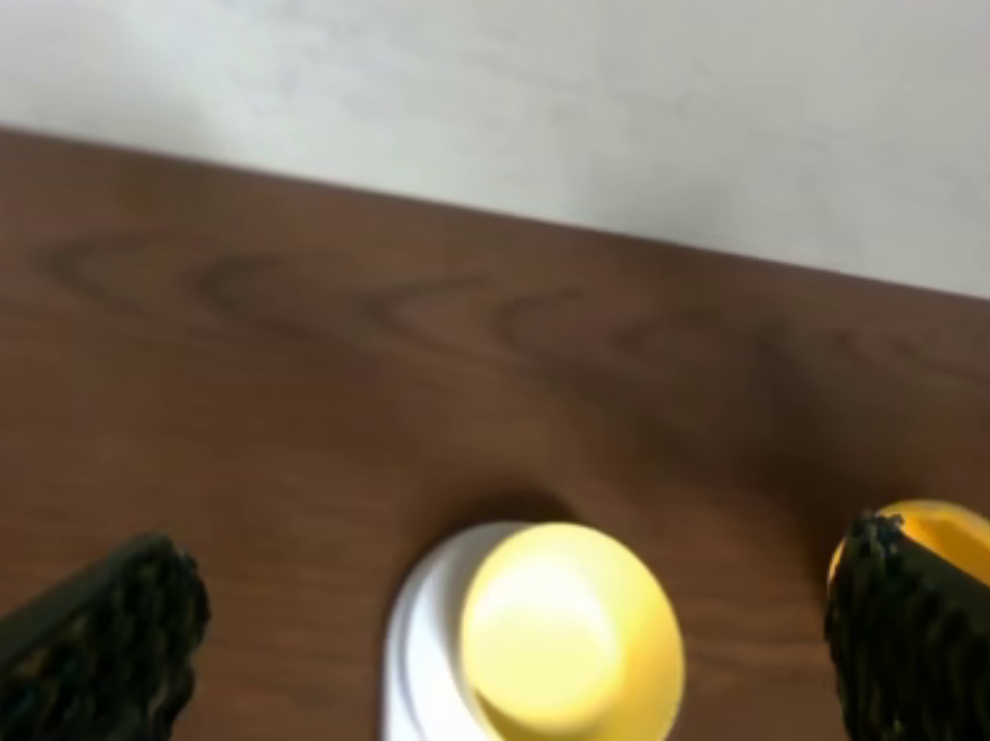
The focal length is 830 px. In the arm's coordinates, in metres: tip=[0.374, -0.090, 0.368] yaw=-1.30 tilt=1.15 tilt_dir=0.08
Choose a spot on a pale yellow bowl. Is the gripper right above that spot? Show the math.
Pale yellow bowl: at (573, 648)
Where the gripper would land: below the picture
Error right in the picture ≈ 0.182 m
Error up in the picture ≈ 0.085 m
Picture right, in the arm's axes = (cos(yaw), sin(yaw)) = (cos(-1.30), sin(-1.30)) = (0.267, -0.964)
Picture up, in the arm's axes = (-sin(yaw), cos(yaw)) = (0.964, 0.267)
Move = error right · picture right + error up · picture up = 0.182 · (0.267, -0.964) + 0.085 · (0.964, 0.267) = (0.131, -0.153) m
Goal = tip + move = (0.374, -0.090) + (0.131, -0.153) = (0.505, -0.243) m
Length of the move = √(0.131² + (-0.153)²) = 0.201 m
Lined up (within 0.02 m)? 0.201 ≥ 0.02, so no
